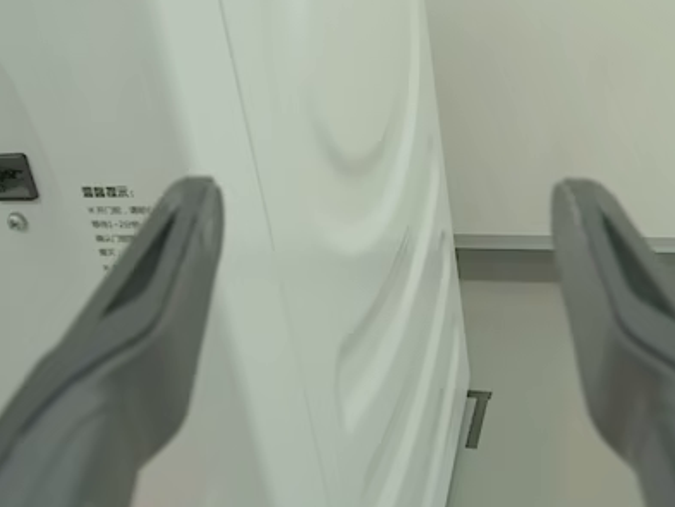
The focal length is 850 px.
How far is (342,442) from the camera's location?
0.496 m

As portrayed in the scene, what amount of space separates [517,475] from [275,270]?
1.741 ft

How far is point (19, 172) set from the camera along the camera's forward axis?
0.369 metres

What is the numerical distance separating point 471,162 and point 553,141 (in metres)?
0.100

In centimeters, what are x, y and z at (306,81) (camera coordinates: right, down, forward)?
(-2.0, -9.1, 43.9)

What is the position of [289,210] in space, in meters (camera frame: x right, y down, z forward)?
(-0.027, -0.022, 0.414)

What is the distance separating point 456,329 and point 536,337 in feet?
0.592

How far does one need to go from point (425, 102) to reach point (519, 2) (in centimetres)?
25.0

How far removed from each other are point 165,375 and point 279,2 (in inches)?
13.64

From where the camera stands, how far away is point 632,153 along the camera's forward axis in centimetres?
95.4

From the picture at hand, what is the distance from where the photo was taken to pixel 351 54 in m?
0.513

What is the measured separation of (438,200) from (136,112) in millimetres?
508

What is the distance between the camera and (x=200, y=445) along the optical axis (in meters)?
0.397

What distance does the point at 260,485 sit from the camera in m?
0.402

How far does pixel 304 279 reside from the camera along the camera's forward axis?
17.29 inches

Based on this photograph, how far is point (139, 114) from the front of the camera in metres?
0.318

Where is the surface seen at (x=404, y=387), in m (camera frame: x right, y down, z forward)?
(0.045, 0.098, 0.639)

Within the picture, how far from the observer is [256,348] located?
1.246 feet
